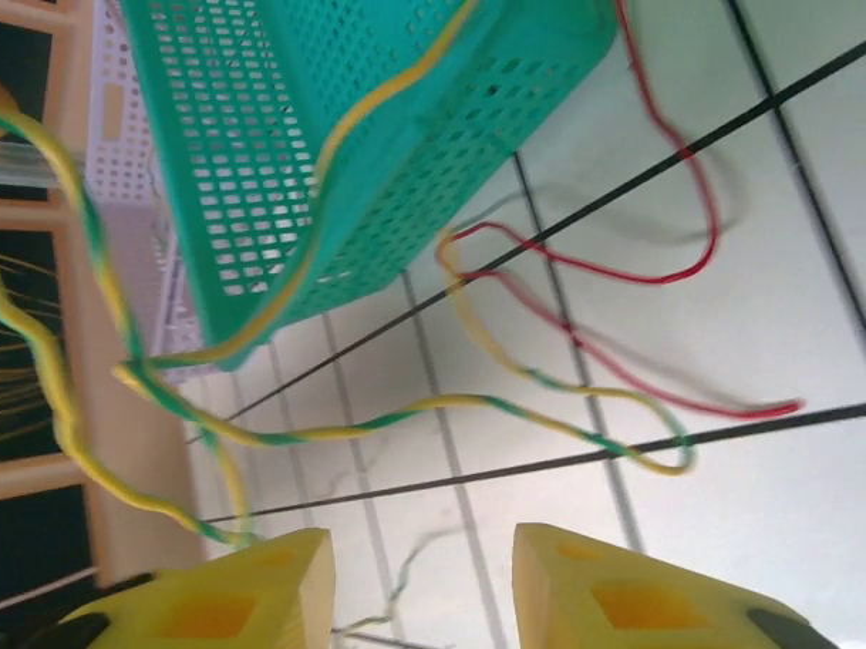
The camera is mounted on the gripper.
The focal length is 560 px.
### Is the strip of image to the left of the teal basket at (248, 81) narrower than the strip to its right?
yes

### Suppose you trimmed away the left half of the picture. Would most of the teal basket at (248, 81) remain?
no

